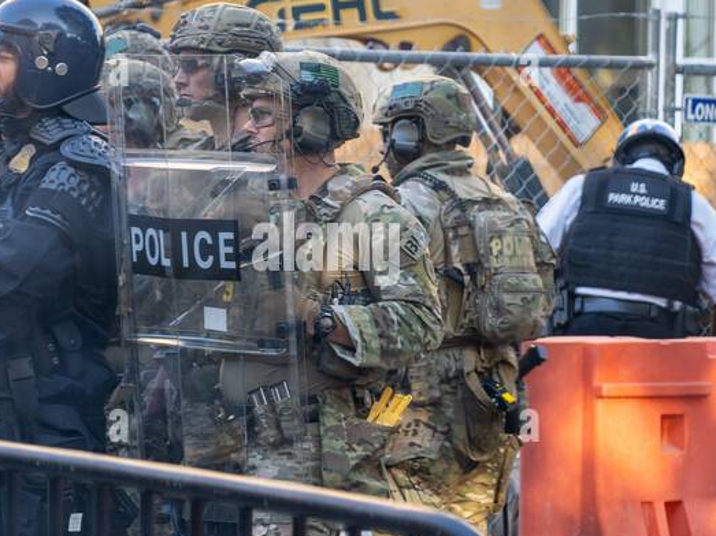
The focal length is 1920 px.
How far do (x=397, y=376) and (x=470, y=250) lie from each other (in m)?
0.56

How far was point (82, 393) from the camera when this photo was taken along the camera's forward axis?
485 cm

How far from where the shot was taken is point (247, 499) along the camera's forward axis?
298cm

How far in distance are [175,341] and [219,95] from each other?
780 millimetres

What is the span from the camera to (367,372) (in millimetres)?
5164

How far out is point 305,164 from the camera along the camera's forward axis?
5233mm

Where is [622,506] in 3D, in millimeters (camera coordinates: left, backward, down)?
(-817, -5952, 739)

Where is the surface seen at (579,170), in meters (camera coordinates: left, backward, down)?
(-1.15, -10.00, -0.51)

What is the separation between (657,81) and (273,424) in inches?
150

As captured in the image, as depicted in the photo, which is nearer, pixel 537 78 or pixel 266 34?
pixel 266 34

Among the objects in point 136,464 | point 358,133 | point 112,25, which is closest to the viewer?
point 136,464

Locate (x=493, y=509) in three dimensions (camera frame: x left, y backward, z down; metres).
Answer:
(-0.42, -5.93, 0.75)

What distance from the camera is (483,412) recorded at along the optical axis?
5.79m

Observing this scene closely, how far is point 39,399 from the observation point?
4801 millimetres

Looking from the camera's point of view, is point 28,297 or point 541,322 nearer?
point 28,297

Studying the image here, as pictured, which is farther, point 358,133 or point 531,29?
point 531,29

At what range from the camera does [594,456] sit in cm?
594

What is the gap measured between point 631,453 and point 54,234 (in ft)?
7.01

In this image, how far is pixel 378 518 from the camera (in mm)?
2835

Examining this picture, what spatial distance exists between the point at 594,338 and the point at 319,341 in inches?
59.9

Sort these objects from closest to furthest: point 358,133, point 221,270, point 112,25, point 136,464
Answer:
point 136,464 → point 221,270 → point 358,133 → point 112,25

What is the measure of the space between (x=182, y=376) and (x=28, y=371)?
387mm

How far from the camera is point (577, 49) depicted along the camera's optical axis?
15813mm
